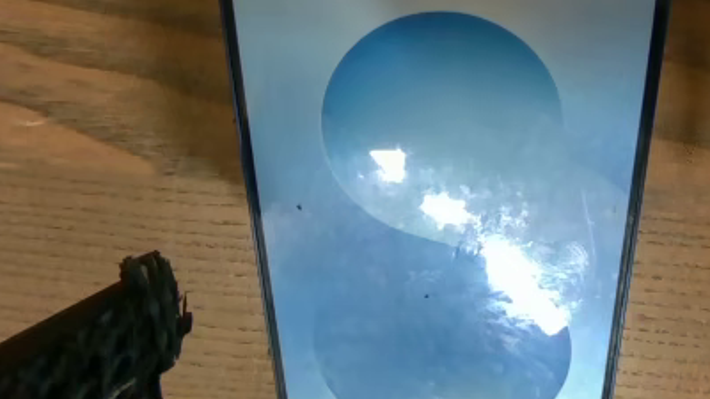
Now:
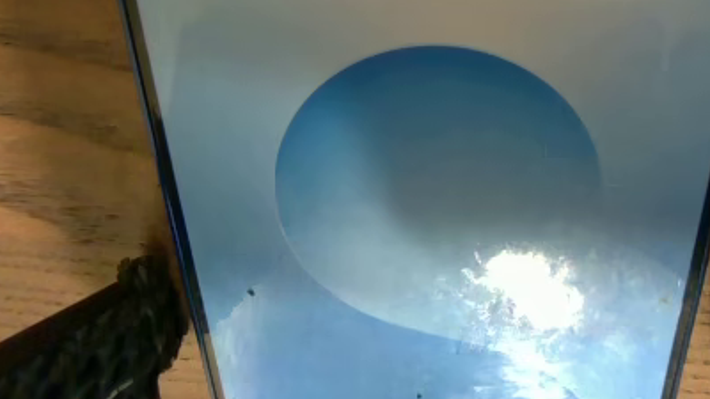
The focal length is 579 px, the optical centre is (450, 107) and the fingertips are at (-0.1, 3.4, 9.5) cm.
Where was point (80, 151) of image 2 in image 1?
[172, 100]
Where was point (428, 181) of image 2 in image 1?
[435, 117]
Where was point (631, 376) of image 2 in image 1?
[592, 277]
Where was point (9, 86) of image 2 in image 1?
[124, 48]
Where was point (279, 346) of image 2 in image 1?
[316, 253]
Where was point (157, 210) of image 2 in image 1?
[229, 141]
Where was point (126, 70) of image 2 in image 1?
[213, 36]
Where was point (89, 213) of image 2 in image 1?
[173, 150]
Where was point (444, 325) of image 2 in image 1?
[446, 233]
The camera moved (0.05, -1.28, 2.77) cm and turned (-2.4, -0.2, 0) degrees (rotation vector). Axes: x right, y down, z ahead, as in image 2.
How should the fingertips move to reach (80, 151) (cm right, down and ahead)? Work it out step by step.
In image 1: (172, 100)
Lens distortion: small
Corrected for the turn = (172, 100) rotated by (2.4, 0.2, 0) degrees = (174, 76)
Parallax in x = 174 − 80 = 94 px
Pixels from centre = 174 − 450 = -276 px
Depth = (focal length × move right − pixels from centre × move ahead) ÷ parallax = (579 × 0.05 − (-276) × 2.77) ÷ 94 = (28.95 − (-764.52)) ÷ 94 = 793.47 ÷ 94 = 8.4 cm
Right of the camera = (x − centre x) × depth ÷ focal length = (80 − 450) × 8.4 ÷ 579 = -5.4 cm
Down from the camera = (y − centre y) × depth ÷ focal length = (151 − 107) × 8.4 ÷ 579 = 0.6 cm
From the fingertips = (right, down, depth) − fingertips = (-5.4, 0.6, 8.4) − (-0.1, 3.4, 9.5) = (-5.3, -2.8, -1.1) cm
Between the fingers? no
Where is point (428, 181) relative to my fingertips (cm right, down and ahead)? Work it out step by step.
In image 1: (435, 117)
Lens distortion: small
Corrected for the turn = (435, 117) rotated by (2.4, 0.2, 0) degrees = (437, 93)
Parallax in y = 93 − 181 = -88 px
Pixels from centre = 93 − 107 = -14 px
Depth = (focal length × move down − pixels from centre × move ahead) ÷ parallax = (579 × (-1.28) − (-14) × 2.77) ÷ (-88) = (-741.12 − (-38.78)) ÷ (-88) = -702.34 ÷ (-88) = 8.0 cm
Right of the camera = (x − centre x) × depth ÷ focal length = (428 − 450) × 8.0 ÷ 579 = -0.3 cm
Down from the camera = (y − centre y) × depth ÷ focal length = (181 − 107) × 8.0 ÷ 579 = 1.0 cm
From the fingertips = (right, down, depth) − fingertips = (-0.3, 1.0, 8.0) − (-0.1, 3.4, 9.5) = (-0.2, -2.4, -1.5) cm
Between the fingers? no
